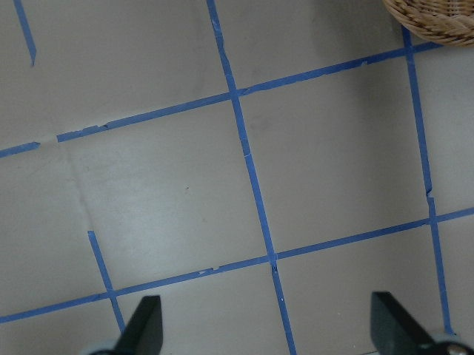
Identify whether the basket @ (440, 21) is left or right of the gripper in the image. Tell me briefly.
Hmm, right.
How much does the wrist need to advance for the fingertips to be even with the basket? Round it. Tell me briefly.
That'd be 0.28 m.
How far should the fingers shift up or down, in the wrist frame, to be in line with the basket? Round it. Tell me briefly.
The basket is 0.22 m up.
